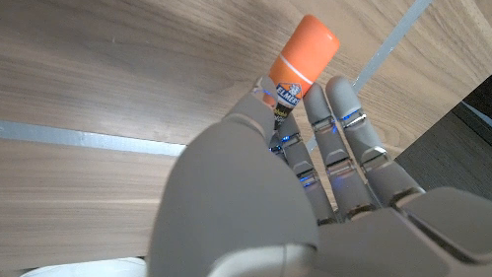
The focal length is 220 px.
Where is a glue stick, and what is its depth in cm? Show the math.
Location: (311, 47)
Edges: (276, 59), (310, 84)
Span in the image = √((310 - 276)² + (84 - 59)²) = 42 px
True span ≈ 2.5 cm
Depth = focal length · true span / span in the image = 220 · 2.5 / 42 = 13.1 cm
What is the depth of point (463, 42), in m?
0.27
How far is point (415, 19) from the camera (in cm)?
22.2
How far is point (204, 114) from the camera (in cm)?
22.6
